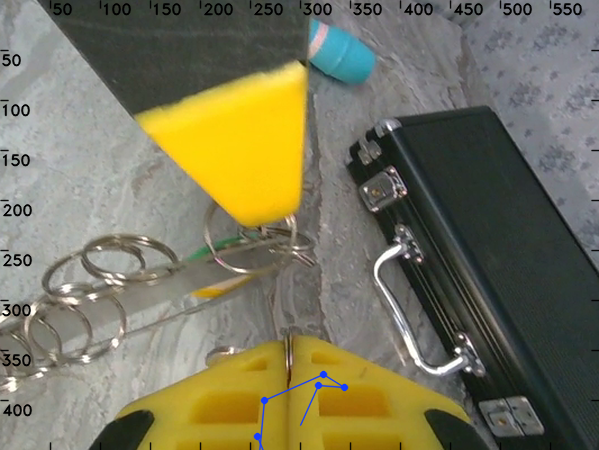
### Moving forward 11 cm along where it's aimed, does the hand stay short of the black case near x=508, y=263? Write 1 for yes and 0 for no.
1

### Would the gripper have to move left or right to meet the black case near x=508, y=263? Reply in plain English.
To line up with the black case near x=508, y=263, the gripper must shift right.

